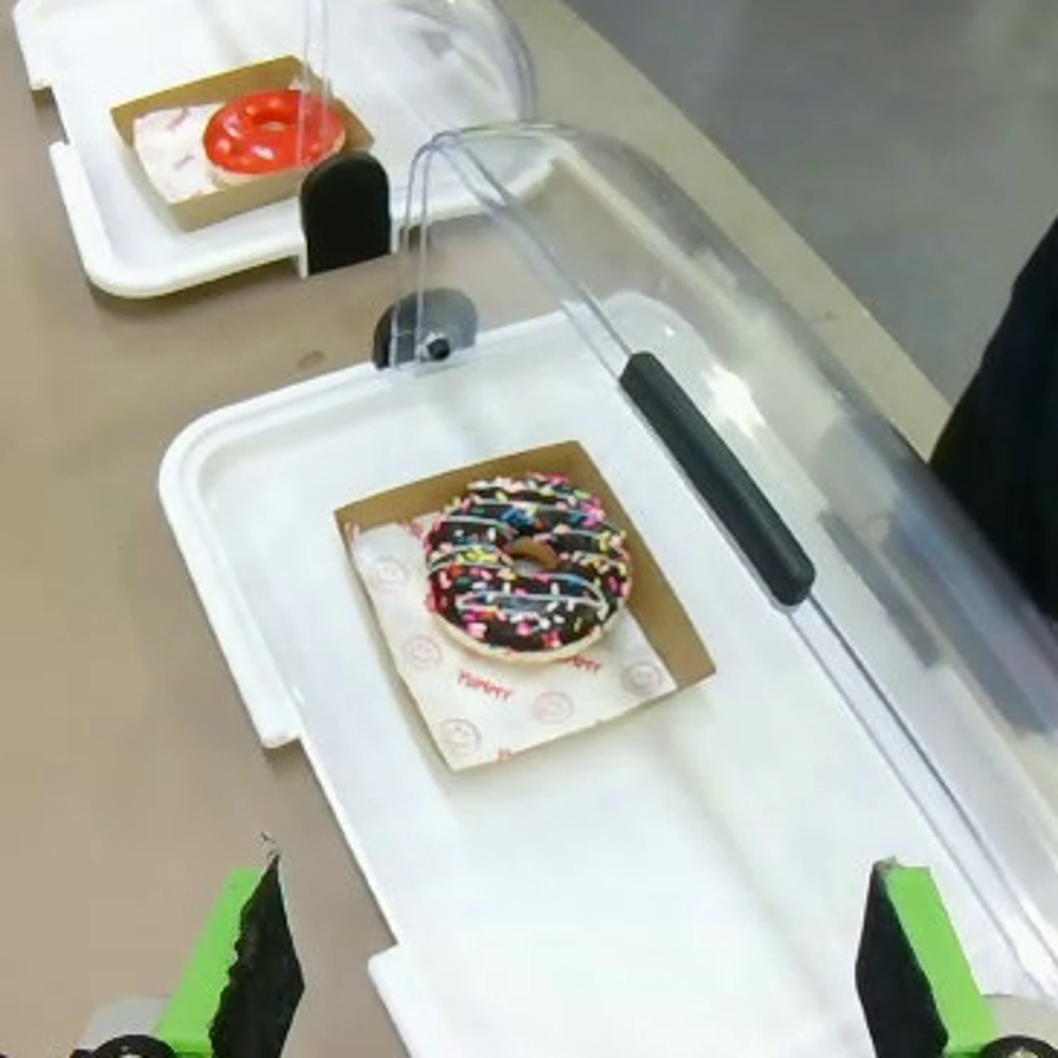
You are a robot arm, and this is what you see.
From where this photo was taken, how far away is the sprinkled chocolate donut at column 526, row 560 in metres? Just the number.
0.467

The sprinkled chocolate donut at column 526, row 560 — how wide is it in reality in metres? Just the number.
0.091

Based on this photo, what's the distance between the box at column 653, row 604 and the sprinkled chocolate donut at column 526, row 560 in metres? Just the number.
0.062

